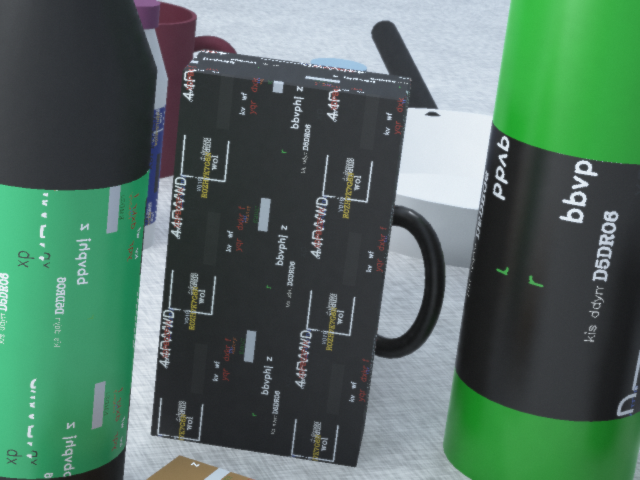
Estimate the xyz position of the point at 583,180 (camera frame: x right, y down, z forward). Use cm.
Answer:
(10.7, -2.4, 65.4)

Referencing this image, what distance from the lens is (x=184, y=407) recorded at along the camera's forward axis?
711 mm

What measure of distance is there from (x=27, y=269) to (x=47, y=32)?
8.2 centimetres

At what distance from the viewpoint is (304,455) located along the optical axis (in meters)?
0.711

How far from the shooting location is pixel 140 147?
56.8 centimetres

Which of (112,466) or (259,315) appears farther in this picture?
(259,315)

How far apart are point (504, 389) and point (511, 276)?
1.99 inches

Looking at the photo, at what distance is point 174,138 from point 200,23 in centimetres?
52.6

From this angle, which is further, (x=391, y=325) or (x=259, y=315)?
(x=391, y=325)

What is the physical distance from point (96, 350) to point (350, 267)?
142 mm

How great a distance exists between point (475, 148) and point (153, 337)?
41.0cm

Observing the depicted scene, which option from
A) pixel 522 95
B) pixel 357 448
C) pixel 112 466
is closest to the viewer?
pixel 112 466

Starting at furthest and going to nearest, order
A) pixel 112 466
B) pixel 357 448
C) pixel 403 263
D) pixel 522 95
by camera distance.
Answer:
1. pixel 403 263
2. pixel 357 448
3. pixel 522 95
4. pixel 112 466

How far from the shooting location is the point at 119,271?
22.68 inches

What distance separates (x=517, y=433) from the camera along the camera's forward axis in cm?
69.3

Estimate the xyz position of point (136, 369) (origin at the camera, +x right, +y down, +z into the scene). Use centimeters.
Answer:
(-8.9, 6.3, 78.4)

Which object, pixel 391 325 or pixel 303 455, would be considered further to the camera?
pixel 391 325

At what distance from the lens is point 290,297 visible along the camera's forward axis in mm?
689

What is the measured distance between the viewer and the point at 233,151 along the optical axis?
0.672 m

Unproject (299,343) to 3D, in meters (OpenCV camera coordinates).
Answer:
(-0.009, 0.045, 0.695)

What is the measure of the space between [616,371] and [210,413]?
177mm

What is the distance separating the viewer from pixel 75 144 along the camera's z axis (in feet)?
1.792

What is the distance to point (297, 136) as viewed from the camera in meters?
0.667
